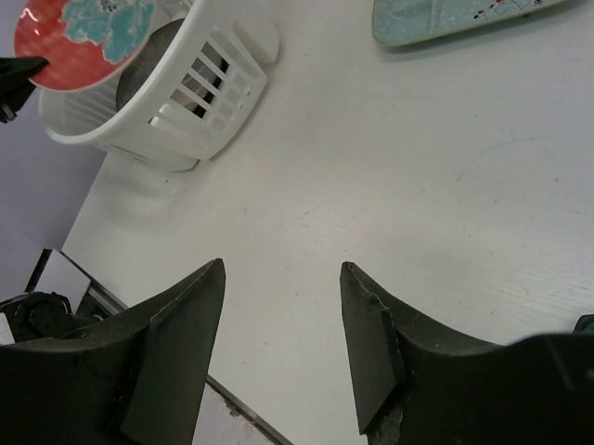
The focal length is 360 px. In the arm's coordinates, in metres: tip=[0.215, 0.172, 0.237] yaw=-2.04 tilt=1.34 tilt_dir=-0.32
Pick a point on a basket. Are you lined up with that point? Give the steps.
Basket: at (155, 130)
Going straight down, the gripper lands at: (426, 330)
Offset right in the picture ≈ -0.270 m
Offset up in the picture ≈ 0.249 m
Picture right, in the arm's axes = (cos(yaw), sin(yaw)) = (cos(-2.04), sin(-2.04)) = (-0.452, -0.892)
Picture up, in the arm's axes = (-sin(yaw), cos(yaw)) = (0.892, -0.452)
Move = offset right · picture right + offset up · picture up = -0.270 · (-0.452, -0.892) + 0.249 · (0.892, -0.452) = (0.344, 0.128) m
Target = tip + move = (0.215, 0.172) + (0.344, 0.128) = (0.559, 0.300) m
Distance to move = √(0.344² + 0.128²) = 0.367 m
Lined up (within 0.02 m)? 0.367 ≥ 0.02, so no
